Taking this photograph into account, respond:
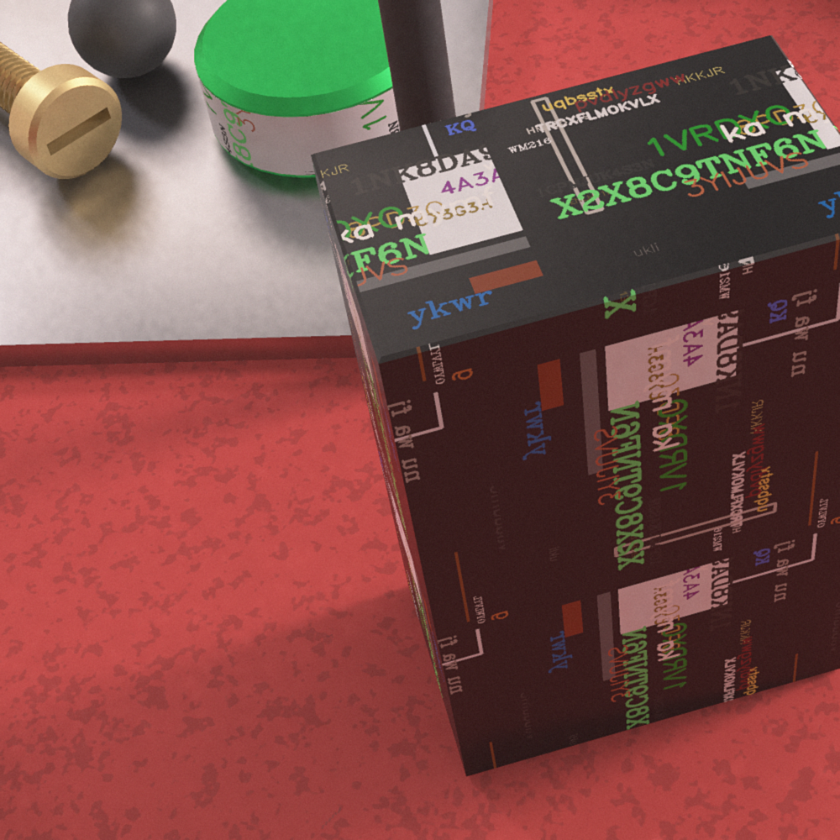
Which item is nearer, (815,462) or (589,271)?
(589,271)

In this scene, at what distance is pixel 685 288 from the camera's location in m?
0.293

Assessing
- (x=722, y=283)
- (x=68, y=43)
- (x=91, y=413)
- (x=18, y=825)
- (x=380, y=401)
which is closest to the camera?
(x=722, y=283)

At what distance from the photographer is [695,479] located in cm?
33.6

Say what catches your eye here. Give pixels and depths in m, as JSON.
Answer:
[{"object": "box", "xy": [606, 391], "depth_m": 0.309}]

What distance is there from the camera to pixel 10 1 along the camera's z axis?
2.121ft

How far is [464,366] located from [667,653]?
12.4 cm

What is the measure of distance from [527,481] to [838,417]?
0.068m

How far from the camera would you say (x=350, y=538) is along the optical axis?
45.9 centimetres

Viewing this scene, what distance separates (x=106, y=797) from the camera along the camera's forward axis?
1.359 feet

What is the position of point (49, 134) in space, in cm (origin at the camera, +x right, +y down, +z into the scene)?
(-12.7, -9.8, 54.5)

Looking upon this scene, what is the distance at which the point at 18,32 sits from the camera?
63.1cm

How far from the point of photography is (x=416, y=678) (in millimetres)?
426

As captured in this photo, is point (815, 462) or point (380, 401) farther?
point (815, 462)

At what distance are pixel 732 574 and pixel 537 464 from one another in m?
0.072

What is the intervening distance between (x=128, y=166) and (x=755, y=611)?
0.295 m

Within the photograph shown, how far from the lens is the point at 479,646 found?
0.362 m

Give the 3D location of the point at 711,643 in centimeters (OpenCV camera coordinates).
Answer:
(7.1, 5.4, 38.6)
